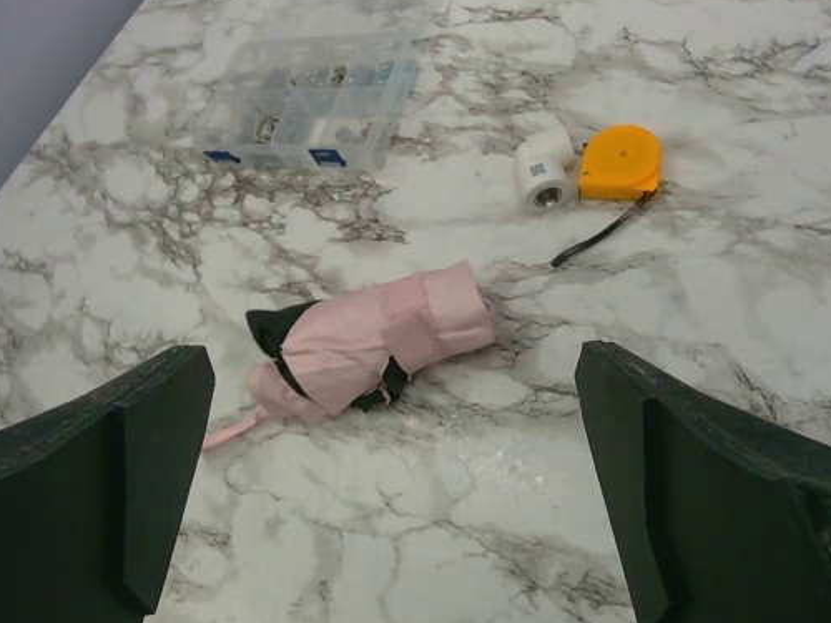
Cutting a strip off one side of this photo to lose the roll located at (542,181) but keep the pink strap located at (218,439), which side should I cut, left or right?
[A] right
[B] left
A
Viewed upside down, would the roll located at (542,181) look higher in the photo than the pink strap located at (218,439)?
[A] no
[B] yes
A
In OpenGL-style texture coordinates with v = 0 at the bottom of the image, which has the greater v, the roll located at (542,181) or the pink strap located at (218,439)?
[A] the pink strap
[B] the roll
B
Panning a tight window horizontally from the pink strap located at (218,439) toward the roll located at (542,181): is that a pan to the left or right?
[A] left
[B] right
B
